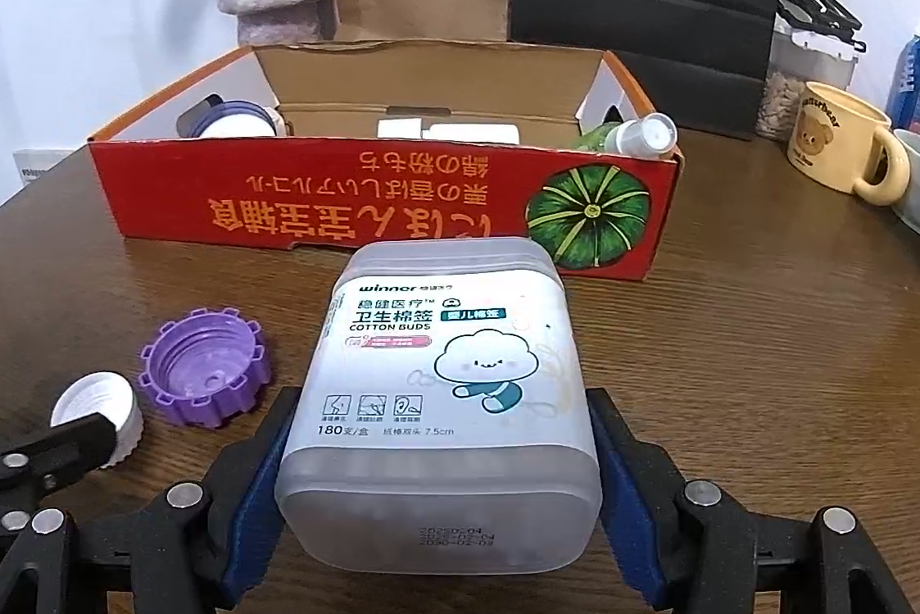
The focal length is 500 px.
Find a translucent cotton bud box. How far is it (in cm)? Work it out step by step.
Pixel: (444, 404)
Endpoints: (296, 410), (586, 404)
Span in the image = sqrt((586 - 296)^2 + (410 - 404)^2) = 290 px
Real span: about 5.7 cm
Depth = focal length * real span / span in the image = 500 * 5.7 / 290 = 9.8 cm
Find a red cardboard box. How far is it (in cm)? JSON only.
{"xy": [387, 207], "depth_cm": 24.0}
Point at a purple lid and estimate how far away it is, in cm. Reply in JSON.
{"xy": [204, 367], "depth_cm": 18.6}
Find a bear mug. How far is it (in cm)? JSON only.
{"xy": [841, 142], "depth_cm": 32.6}
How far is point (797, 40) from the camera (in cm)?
35.5
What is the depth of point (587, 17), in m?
0.41
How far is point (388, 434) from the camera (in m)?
0.09
